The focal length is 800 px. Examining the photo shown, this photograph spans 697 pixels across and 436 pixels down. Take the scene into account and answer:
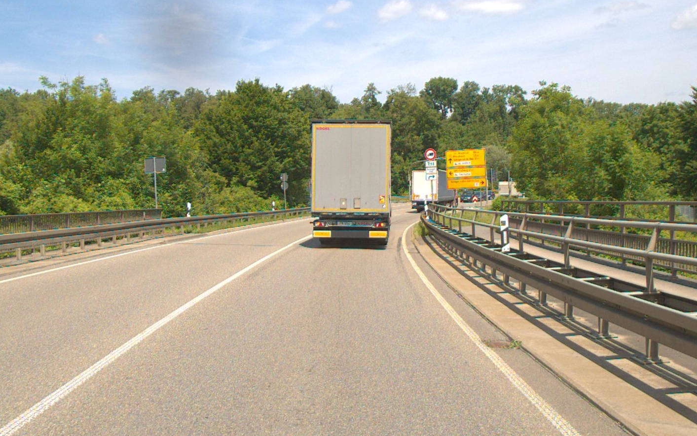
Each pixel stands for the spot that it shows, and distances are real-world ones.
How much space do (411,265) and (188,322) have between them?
949 centimetres

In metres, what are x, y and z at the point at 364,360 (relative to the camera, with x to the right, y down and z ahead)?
(0.16, 1.32, 7.81)

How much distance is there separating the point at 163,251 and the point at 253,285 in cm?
917

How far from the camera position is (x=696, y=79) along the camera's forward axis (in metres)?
68.4

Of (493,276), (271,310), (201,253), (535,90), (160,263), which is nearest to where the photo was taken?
(271,310)

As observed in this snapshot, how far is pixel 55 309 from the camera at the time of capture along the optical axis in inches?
430

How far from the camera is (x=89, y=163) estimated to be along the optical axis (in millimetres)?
33994

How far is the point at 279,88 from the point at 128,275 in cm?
5622

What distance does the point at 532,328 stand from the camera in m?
9.39

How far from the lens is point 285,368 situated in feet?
24.2

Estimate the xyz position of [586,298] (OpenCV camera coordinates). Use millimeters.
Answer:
(2424, 786, 8204)

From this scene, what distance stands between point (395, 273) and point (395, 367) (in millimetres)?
9378

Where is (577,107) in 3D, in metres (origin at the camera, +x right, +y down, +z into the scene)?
(10.17, -4.68, 35.58)

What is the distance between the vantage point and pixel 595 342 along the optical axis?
823 cm

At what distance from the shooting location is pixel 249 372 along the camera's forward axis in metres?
7.21

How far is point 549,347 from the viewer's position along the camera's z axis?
8253 mm

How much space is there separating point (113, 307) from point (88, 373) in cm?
421

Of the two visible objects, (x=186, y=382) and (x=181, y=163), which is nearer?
(x=186, y=382)

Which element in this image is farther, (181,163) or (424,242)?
(181,163)

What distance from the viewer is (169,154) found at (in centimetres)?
3843

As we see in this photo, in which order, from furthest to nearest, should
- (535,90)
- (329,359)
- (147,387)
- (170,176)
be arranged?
(535,90)
(170,176)
(329,359)
(147,387)

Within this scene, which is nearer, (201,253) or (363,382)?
(363,382)

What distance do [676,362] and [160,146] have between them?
33.3m
